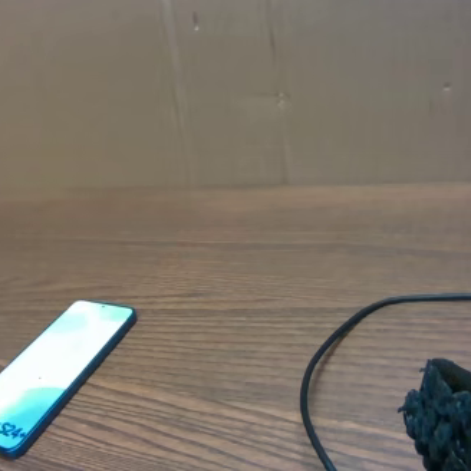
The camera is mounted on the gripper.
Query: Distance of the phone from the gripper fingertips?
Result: 30.4 cm
